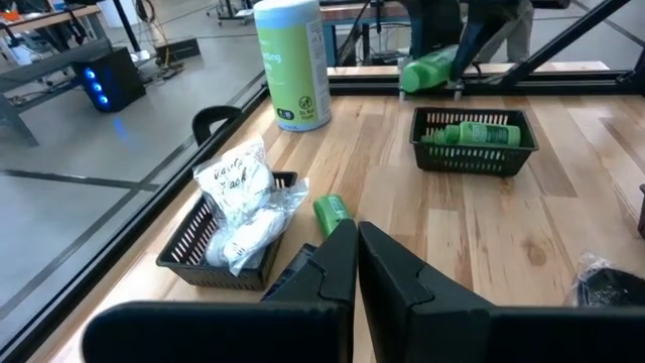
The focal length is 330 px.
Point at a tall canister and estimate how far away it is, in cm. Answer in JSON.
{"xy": [287, 18], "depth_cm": 49.9}
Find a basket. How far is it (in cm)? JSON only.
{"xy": [494, 160], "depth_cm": 43.1}
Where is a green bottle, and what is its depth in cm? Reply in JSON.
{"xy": [426, 72], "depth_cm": 32.7}
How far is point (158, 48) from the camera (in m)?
4.25
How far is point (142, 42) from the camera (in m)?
4.46
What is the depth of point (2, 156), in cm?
278.4
